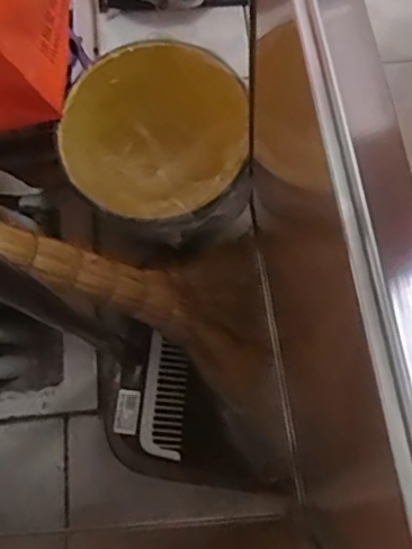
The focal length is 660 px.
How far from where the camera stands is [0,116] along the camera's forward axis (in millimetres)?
718

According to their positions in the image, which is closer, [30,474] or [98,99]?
[98,99]

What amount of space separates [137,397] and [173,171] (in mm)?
267

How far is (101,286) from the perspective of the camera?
67.7 centimetres

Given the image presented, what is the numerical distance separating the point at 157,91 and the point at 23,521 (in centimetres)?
56.9

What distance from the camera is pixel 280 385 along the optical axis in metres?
0.802

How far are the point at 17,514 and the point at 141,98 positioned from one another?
0.549m

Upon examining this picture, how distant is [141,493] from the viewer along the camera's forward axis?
2.918ft

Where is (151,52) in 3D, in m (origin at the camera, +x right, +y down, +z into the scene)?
(-0.067, -0.271, 0.764)

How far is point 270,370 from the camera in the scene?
805 mm

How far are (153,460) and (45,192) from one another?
368 millimetres

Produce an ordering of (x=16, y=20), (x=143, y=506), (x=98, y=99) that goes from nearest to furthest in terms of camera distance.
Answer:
(x=16, y=20)
(x=98, y=99)
(x=143, y=506)

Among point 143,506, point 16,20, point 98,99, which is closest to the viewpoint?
point 16,20

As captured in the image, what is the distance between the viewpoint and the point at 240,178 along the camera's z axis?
69.8 centimetres

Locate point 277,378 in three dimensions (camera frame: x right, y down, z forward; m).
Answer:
(0.084, 0.116, 0.806)

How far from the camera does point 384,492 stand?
0.809 meters

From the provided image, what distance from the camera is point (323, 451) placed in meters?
0.812

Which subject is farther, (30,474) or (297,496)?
(30,474)

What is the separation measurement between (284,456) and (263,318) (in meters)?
0.156

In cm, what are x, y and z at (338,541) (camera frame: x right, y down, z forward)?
(14.6, 28.7, 78.8)

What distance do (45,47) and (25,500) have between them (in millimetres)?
566

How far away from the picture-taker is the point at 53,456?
0.889 metres

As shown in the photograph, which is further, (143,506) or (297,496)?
(143,506)
